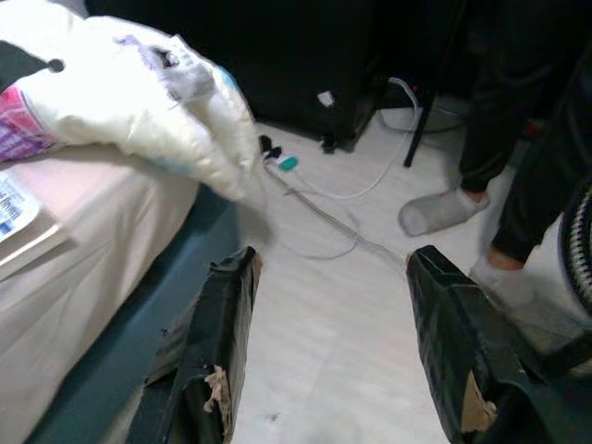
<question>I need the actual distance from pixel (276, 203) to pixel (92, 271), not the on-screen one. Answer in centimeters.</question>
<answer>59.7 cm</answer>
<question>Determine whether pixel (21, 425) is positioned at a distance of less than 28 cm from the camera.</question>
<answer>no</answer>
<question>Depth-wise, pixel (48, 240) or pixel (453, 55): which comes first?</question>
<answer>pixel (48, 240)</answer>
<question>What depth does the camera see pixel (143, 240) at in centimeters?</question>
<answer>54.3 cm</answer>
<question>At what distance from the camera does pixel (92, 271) appear in centimeters?</question>
<answer>47.1 cm</answer>
